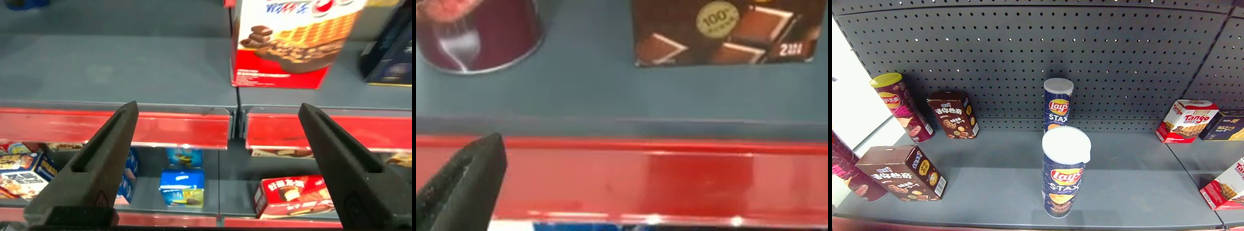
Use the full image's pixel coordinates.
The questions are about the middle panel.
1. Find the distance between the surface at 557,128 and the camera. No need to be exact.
235 millimeters.
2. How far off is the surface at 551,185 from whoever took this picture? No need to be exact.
238 millimeters.
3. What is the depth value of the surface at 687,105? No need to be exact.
234 millimeters.
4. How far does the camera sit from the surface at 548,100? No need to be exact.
242 millimeters.
